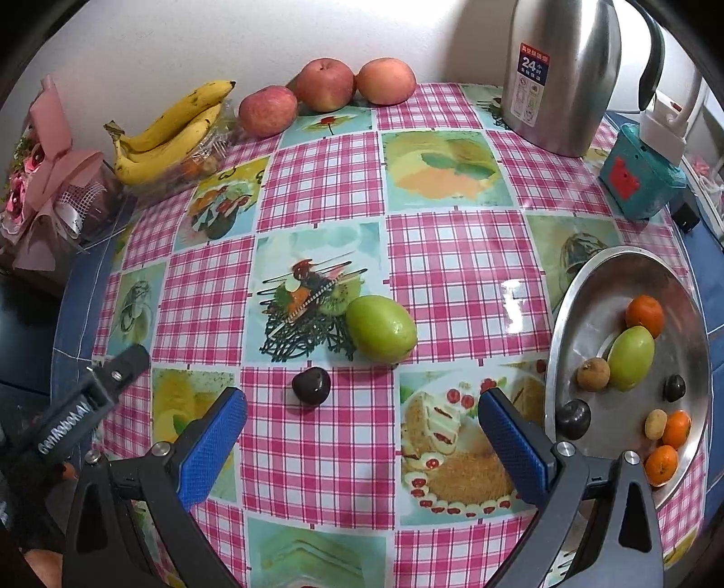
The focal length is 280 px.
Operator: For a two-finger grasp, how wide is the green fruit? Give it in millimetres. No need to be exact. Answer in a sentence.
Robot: I'd say 40 millimeters.
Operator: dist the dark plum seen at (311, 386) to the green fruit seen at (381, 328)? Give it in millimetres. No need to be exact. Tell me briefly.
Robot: Approximately 61 millimeters.
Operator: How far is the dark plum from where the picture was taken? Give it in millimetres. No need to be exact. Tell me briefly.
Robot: Around 178 millimeters.
